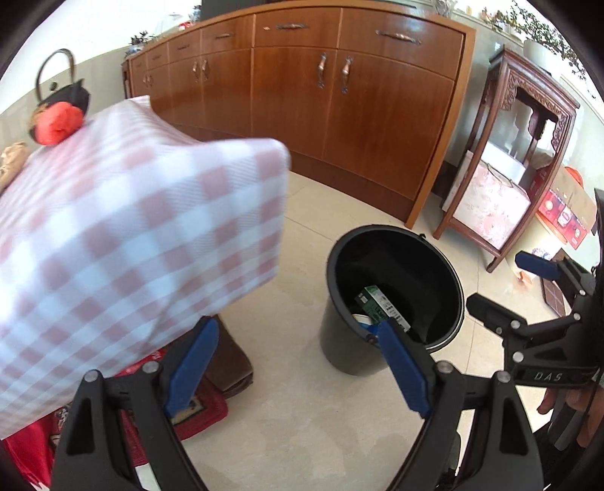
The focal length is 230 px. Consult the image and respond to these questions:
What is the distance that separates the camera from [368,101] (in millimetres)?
584

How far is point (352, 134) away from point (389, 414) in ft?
2.696

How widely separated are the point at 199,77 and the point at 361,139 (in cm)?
92.6

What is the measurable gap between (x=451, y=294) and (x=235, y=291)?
349 millimetres

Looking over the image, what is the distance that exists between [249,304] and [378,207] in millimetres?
599

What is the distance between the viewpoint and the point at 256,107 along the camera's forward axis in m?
0.831

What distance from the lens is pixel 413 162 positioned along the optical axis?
0.628 meters

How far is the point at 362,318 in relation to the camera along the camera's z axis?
1.528 feet

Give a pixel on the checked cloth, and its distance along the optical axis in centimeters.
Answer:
(132,242), 8.4 centimeters

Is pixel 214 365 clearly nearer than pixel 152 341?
No

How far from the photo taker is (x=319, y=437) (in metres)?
0.353

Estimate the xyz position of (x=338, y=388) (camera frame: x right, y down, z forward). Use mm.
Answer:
(90, 275, 424)

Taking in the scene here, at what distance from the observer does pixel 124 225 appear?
3.10 inches

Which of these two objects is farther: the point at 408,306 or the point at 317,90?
the point at 317,90

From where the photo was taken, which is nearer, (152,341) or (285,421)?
(152,341)

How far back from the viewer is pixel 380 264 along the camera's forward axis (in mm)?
451

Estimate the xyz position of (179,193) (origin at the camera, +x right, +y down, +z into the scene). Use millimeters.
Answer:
(-51, -29, 91)

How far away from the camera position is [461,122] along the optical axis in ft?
2.297
